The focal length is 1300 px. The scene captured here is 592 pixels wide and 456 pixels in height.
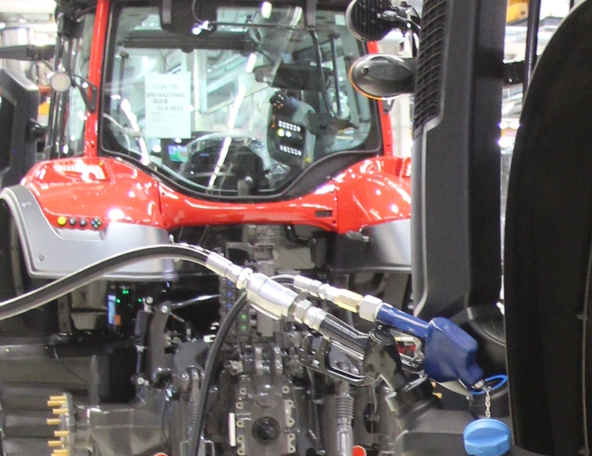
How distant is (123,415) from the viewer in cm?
493

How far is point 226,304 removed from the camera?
490 cm

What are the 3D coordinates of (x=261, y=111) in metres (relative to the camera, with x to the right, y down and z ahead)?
(-0.15, -0.49, 5.54)

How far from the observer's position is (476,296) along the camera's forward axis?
2.46 meters

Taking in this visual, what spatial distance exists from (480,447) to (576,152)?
0.55 meters

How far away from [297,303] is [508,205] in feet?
2.87

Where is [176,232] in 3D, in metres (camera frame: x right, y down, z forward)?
(-0.50, 0.02, 5.48)

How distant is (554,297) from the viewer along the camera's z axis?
207cm

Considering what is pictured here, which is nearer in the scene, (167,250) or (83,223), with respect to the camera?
(167,250)

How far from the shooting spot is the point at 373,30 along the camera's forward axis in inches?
102

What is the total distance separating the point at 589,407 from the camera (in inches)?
81.9

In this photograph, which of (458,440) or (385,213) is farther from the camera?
(385,213)

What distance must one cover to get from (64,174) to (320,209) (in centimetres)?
104

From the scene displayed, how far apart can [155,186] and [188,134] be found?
0.35m

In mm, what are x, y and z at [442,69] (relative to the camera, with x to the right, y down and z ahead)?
(276, -299, 2465)

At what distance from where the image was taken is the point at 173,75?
5.51 m

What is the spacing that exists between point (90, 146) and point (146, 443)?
4.19 feet

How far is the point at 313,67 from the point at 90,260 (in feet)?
4.61

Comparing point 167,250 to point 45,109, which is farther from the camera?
point 45,109

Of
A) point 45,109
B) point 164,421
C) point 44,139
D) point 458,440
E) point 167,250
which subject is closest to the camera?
point 458,440

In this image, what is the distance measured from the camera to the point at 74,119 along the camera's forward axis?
5670mm

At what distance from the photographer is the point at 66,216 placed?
495cm

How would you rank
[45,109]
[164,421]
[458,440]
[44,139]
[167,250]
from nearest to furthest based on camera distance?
[458,440]
[167,250]
[164,421]
[44,139]
[45,109]
